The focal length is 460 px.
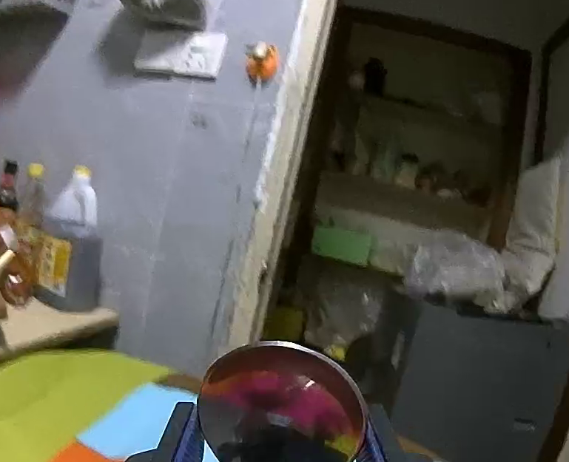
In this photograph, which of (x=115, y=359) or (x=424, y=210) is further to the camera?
(x=424, y=210)

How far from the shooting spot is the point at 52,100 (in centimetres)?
84.2

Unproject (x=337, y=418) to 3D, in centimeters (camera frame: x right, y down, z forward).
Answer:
(1.3, 4.4, 10.1)

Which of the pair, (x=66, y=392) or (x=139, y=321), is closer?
(x=66, y=392)

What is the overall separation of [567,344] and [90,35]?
1.386 metres

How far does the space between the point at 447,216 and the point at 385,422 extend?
2016mm

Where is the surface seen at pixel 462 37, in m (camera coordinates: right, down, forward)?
(0.846, -0.955, 1.934)

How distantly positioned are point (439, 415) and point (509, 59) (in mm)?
1692

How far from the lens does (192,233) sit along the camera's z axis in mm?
789

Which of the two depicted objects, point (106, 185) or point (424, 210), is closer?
point (106, 185)

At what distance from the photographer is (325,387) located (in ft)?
0.337

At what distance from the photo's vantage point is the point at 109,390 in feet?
1.423

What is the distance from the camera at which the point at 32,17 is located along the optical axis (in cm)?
82.8

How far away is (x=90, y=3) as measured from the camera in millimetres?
840

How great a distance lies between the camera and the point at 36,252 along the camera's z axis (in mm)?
741

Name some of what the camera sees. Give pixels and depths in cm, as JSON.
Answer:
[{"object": "metal spoon", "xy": [282, 432], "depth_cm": 10.1}]

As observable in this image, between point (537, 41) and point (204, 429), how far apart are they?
2292 mm

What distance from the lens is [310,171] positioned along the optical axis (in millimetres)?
1998
